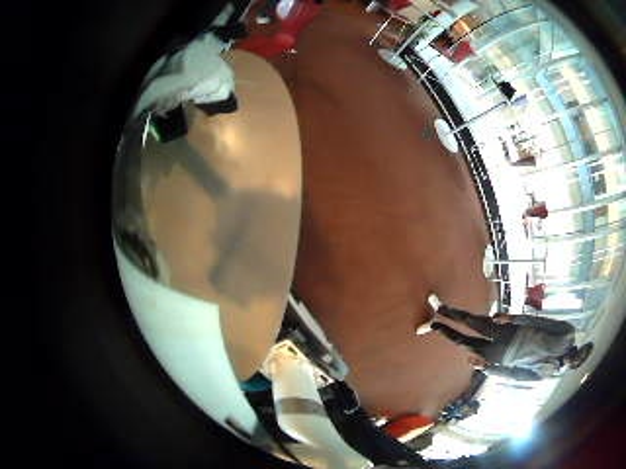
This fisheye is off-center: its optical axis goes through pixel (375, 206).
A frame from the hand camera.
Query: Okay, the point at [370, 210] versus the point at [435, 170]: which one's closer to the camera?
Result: Closer: the point at [370, 210]
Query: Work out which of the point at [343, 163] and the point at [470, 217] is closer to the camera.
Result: The nearer one is the point at [343, 163].
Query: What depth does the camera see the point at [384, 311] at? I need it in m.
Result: About 1.077 m from the camera.
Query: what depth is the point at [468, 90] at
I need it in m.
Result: 1.743 m, roughly.
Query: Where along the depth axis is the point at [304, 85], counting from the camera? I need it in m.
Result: Its depth is about 1.036 m.
